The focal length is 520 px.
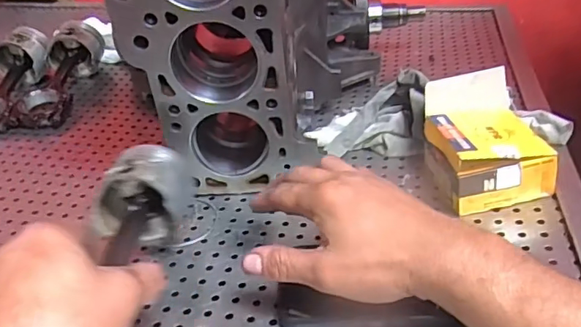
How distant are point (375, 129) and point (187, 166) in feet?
0.648

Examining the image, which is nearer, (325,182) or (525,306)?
(525,306)

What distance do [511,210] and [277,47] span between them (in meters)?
0.239

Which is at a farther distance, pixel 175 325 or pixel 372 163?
pixel 372 163

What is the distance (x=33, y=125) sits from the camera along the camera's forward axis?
0.639m

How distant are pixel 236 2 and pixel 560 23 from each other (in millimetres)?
674

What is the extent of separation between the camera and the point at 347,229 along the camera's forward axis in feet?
1.057

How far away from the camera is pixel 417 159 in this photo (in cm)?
52.0

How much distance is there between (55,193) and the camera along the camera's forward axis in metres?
0.523

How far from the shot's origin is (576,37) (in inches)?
32.84

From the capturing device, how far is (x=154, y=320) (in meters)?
0.373

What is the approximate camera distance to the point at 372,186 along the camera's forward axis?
339 millimetres

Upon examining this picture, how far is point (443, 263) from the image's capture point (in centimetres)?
29.4

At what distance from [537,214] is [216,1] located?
30.9 cm

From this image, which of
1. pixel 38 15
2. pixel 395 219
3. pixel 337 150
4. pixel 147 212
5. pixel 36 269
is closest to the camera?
pixel 36 269

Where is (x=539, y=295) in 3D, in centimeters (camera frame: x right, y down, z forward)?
(13.0, 6.9, 27.0)

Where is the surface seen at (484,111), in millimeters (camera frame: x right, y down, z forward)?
(180, -48, 477)

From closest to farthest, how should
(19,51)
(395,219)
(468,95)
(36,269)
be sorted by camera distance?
(36,269) → (395,219) → (468,95) → (19,51)

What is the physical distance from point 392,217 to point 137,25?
0.243 metres

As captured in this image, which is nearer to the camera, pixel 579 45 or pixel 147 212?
pixel 147 212

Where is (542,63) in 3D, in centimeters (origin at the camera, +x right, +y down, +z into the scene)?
(43.1, -17.1, 88.2)

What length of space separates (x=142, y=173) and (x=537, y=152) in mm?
319

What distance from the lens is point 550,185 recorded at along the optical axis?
0.436 meters
